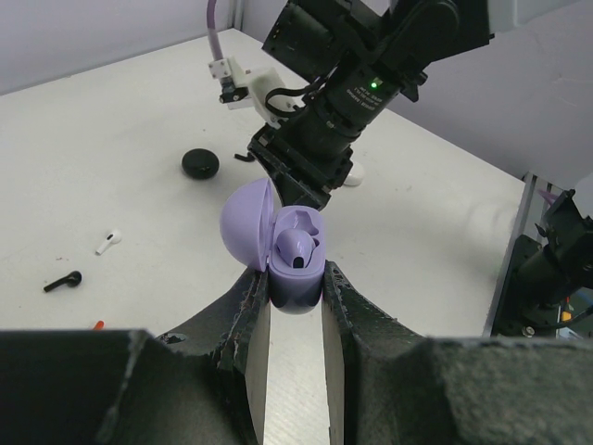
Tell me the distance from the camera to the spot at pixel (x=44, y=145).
approximately 46.4 centimeters
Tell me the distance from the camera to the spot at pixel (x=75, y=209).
approximately 41.0 centimeters
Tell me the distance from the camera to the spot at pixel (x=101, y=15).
approximately 59.2 centimeters
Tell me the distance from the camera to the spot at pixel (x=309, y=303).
approximately 13.2 centimeters
